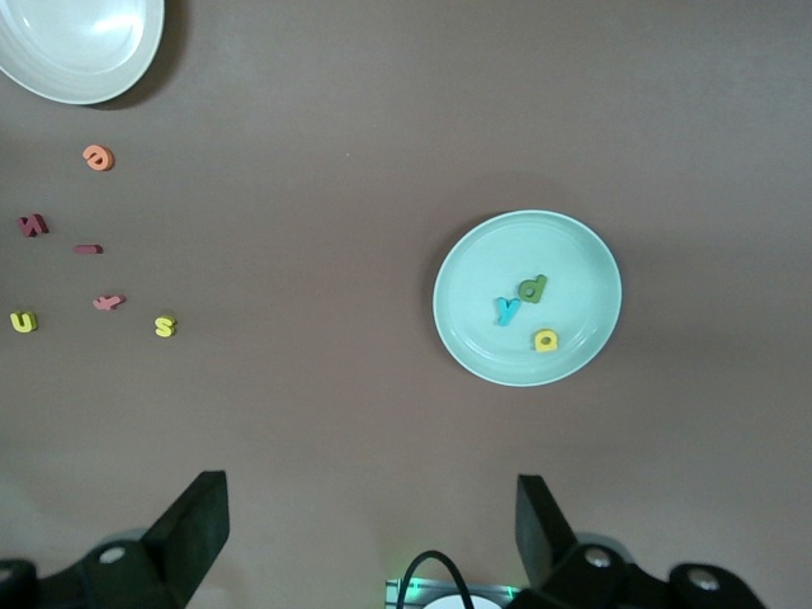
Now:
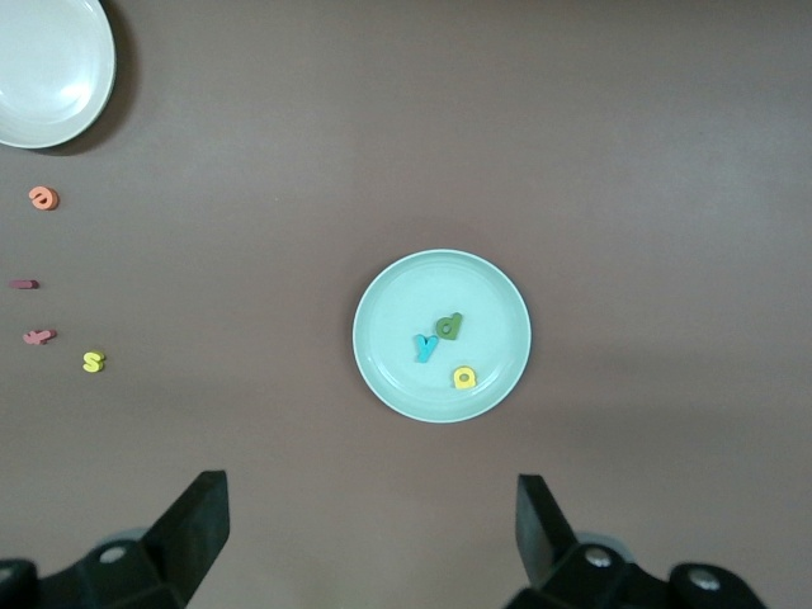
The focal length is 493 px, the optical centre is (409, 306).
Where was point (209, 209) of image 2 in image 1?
[276, 167]
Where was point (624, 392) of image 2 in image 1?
[713, 355]
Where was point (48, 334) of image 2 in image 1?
[118, 299]
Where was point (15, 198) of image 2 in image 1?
[69, 159]
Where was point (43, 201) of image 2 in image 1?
[99, 161]
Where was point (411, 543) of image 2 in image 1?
[485, 495]
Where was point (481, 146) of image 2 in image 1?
[578, 89]
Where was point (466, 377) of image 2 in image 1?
[547, 340]
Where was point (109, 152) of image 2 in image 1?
[163, 105]
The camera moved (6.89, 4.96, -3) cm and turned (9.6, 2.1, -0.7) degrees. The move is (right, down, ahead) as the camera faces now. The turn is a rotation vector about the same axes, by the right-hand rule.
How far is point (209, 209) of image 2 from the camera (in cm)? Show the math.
Same point in image 1: (276, 167)
Lens distortion: small
Corrected for the turn = (276, 167) rotated by (-9.6, -2.1, 0.7) degrees = (262, 250)
Shift in x = 262 - 209 = 53 px
Pixels from centre = 262 - 409 = -147 px
Depth = (focal length * move right - pixels from centre * move ahead) / shift = (493 * 6.89 - (-147) * (-3)) / 53 = (3396.77 - 441) / 53 = 2955.77 / 53 = 55.8 cm
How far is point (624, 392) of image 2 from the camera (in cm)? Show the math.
Same point in image 1: (713, 355)
Lens distortion: small
Corrected for the turn = (713, 355) rotated by (-9.6, -2.1, 0.7) degrees = (697, 442)
Shift in x = 697 - 624 = 73 px
Pixels from centre = 697 - 409 = 288 px
Depth = (focal length * move right - pixels from centre * move ahead) / shift = (493 * 6.89 - 288 * (-3)) / 73 = (3396.77 - (-864)) / 73 = 4260.77 / 73 = 58.4 cm
